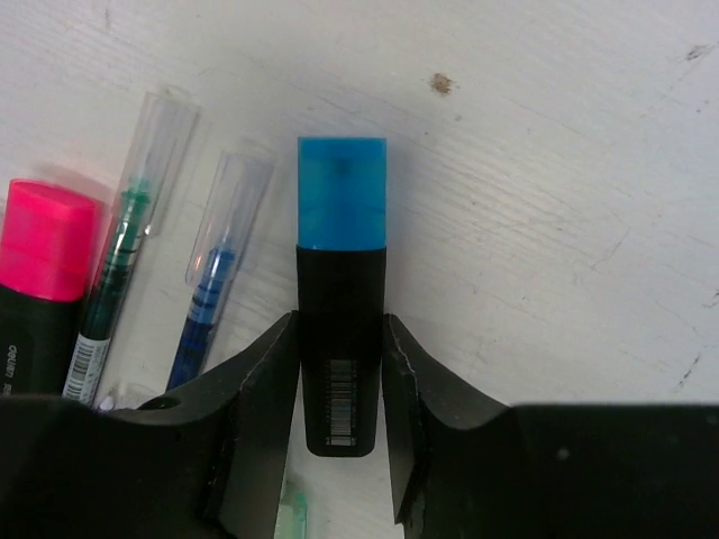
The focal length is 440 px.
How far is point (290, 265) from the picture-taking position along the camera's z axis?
14.5cm

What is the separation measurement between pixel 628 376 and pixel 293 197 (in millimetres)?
129

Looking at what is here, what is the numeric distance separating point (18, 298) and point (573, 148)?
0.583 feet

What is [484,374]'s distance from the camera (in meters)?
0.15

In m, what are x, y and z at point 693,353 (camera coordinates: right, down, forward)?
(0.113, 0.026, 0.147)

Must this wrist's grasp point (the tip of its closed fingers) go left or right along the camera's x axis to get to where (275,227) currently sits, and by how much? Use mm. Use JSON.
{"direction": "left", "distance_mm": 21}

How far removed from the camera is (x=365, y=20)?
12.7 cm

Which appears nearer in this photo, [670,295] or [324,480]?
[670,295]

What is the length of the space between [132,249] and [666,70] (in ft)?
0.56

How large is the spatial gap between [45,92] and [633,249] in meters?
0.19

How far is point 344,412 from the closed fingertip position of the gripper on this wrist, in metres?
0.03

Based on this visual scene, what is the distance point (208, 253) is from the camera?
0.14m

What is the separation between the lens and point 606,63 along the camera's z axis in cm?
12.7

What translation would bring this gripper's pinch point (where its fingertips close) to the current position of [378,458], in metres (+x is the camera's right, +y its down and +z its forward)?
(0.013, 0.051, 0.012)

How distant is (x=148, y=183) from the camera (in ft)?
0.45

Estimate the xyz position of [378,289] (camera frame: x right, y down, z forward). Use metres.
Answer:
(0.006, 0.004, 0.134)

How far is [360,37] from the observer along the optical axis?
12.8 centimetres

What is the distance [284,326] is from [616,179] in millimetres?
111

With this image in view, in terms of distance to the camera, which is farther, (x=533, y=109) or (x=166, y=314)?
(x=166, y=314)

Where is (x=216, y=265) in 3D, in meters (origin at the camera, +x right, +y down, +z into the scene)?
(-0.046, -0.003, 0.139)

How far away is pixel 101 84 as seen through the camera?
134 mm

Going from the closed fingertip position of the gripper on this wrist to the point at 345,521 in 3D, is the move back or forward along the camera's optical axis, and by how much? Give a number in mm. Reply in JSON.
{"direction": "forward", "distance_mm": 19}

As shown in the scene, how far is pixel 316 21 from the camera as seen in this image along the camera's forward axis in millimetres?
128

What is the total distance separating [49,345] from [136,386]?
0.03m
